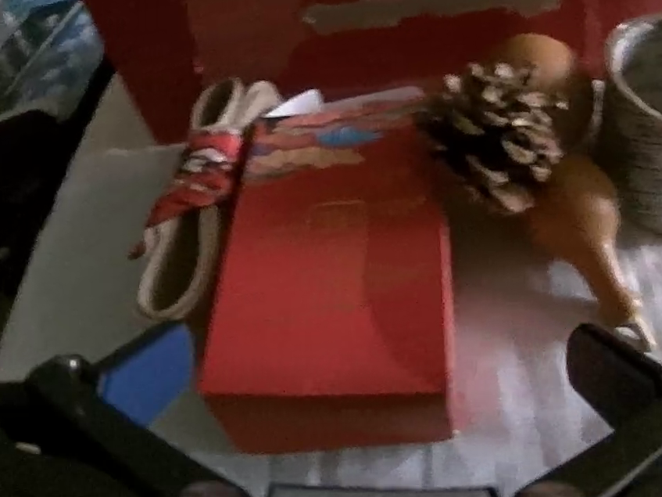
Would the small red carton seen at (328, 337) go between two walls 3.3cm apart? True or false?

False.

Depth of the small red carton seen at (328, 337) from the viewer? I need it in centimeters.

17.5

